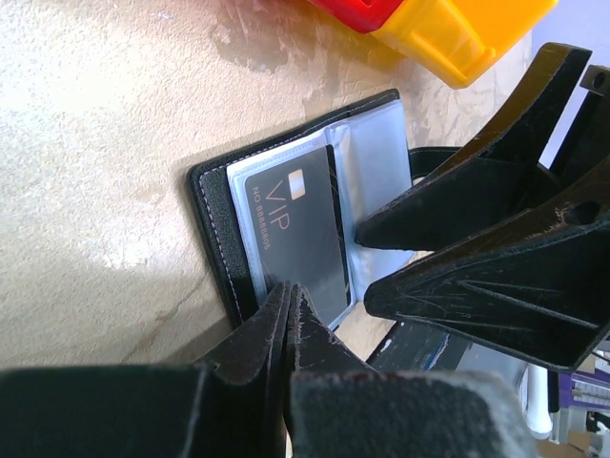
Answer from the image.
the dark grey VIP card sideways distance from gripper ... right by 0.1 cm
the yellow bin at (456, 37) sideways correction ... right by 8.3 cm
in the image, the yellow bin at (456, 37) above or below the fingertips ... above
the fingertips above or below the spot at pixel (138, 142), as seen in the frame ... below
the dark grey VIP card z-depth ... 15.4 cm
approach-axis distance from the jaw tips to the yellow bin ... 11.9 cm
